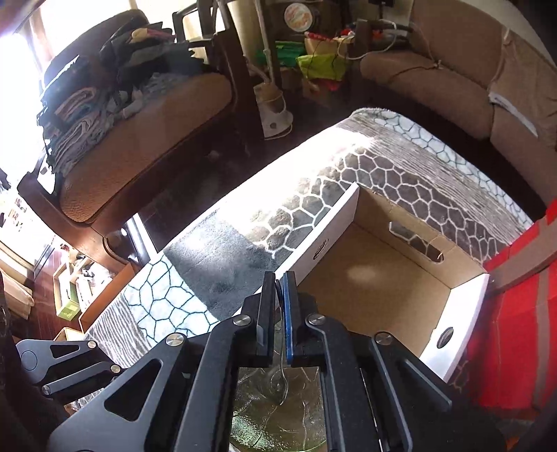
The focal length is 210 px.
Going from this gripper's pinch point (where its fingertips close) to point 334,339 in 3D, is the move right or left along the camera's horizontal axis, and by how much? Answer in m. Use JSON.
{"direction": "right", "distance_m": 0.020}

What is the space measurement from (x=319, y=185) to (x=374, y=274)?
14.2 centimetres

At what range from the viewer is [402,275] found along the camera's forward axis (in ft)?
0.687

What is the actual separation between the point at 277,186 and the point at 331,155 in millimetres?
104

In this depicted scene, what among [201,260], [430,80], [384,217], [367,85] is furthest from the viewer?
[367,85]

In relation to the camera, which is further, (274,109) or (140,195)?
(274,109)

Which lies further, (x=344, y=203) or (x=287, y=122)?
(x=287, y=122)

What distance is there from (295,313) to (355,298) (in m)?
0.148

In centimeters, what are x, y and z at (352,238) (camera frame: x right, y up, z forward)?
(8.9, -1.7, 24.2)

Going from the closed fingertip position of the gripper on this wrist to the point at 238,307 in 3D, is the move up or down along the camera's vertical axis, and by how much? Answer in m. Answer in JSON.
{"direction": "down", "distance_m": 0.055}

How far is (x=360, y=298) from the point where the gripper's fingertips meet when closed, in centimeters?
12.3

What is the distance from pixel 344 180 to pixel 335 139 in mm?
98

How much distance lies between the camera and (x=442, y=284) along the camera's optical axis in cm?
19.2

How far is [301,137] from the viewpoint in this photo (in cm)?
98.6

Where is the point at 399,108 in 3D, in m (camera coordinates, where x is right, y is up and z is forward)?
(0.516, 0.489, 0.704)

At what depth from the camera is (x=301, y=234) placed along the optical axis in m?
0.258

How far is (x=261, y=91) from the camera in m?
0.899

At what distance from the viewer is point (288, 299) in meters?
0.097

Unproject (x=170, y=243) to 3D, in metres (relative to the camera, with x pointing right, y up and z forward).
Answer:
(-0.151, -0.028, 0.276)

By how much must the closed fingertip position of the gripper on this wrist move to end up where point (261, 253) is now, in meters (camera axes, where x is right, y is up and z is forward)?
(-0.019, 0.002, 0.122)

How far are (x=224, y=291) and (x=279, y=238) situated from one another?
91mm

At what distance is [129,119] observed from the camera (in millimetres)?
513

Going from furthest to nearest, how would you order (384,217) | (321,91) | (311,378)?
(321,91), (384,217), (311,378)

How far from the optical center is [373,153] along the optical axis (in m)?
0.316

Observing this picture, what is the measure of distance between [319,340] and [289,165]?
284 millimetres

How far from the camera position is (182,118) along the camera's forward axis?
1.941ft

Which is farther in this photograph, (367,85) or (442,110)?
(367,85)
